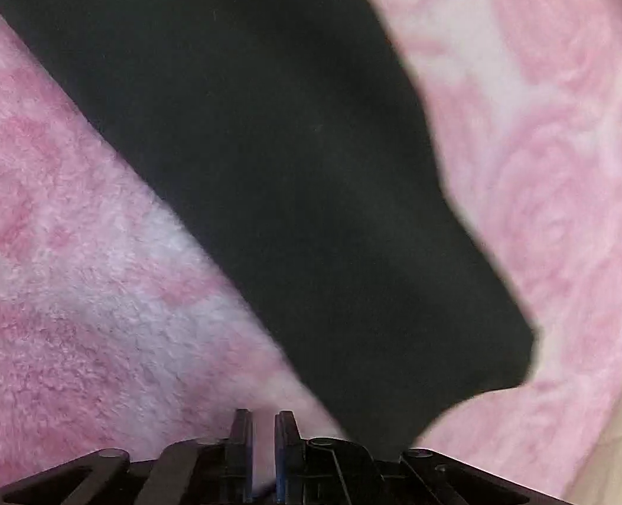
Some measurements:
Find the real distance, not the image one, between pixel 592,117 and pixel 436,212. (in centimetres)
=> Roughly 16.5 centimetres.
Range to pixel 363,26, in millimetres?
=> Roughly 154 millimetres.
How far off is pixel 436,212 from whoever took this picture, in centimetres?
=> Roughly 18.2 centimetres.
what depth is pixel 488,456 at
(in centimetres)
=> Roughly 23.4 centimetres.
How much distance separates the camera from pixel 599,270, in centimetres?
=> Roughly 26.4 centimetres.
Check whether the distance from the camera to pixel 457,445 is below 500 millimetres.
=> Yep.
